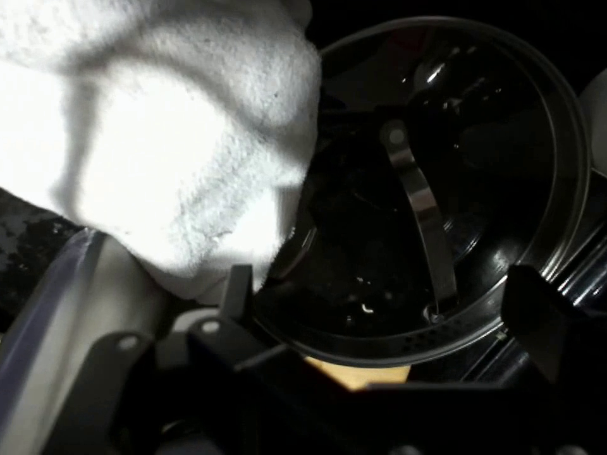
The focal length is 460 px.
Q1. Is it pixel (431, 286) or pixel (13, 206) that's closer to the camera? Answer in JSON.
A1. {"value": "pixel (13, 206)"}

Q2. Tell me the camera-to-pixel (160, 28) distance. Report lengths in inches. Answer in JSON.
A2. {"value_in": 6.0}

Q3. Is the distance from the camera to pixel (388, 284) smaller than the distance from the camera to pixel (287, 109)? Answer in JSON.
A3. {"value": false}

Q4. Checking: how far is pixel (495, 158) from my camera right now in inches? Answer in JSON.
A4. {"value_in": 11.7}

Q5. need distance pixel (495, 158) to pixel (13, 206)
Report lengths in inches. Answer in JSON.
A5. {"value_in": 11.5}

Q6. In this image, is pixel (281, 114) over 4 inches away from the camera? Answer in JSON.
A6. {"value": true}

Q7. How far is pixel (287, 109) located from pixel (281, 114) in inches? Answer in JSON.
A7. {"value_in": 0.1}

